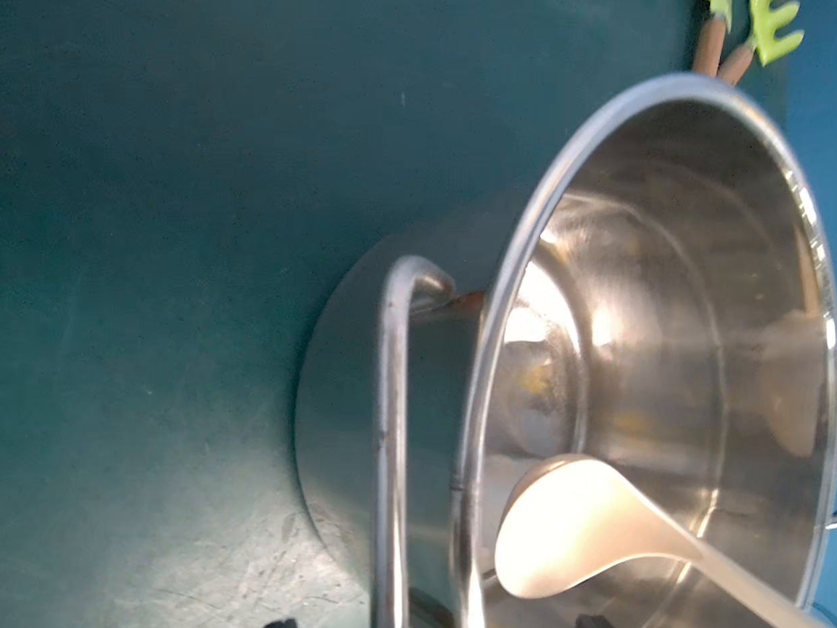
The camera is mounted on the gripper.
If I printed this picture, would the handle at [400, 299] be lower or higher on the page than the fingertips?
higher

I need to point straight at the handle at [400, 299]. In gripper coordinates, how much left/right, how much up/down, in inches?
left by 0.4 in and up by 2.1 in

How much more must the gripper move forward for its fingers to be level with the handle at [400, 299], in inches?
1.1 in

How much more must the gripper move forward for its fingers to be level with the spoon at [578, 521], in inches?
3.8 in

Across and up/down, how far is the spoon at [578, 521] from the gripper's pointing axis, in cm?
right by 6.6 cm and down by 8.1 cm

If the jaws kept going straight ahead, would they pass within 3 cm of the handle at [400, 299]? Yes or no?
no

